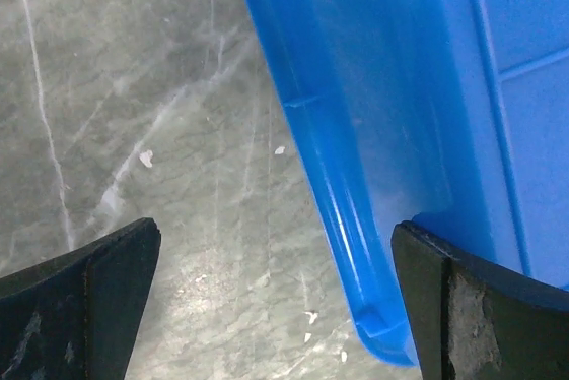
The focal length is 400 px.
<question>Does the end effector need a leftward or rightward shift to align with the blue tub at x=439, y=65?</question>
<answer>right</answer>
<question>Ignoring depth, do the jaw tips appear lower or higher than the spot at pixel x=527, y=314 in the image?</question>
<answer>higher</answer>
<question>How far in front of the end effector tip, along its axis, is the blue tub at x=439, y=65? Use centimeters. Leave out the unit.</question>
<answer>0.6</answer>
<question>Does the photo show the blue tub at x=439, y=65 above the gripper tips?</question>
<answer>yes</answer>
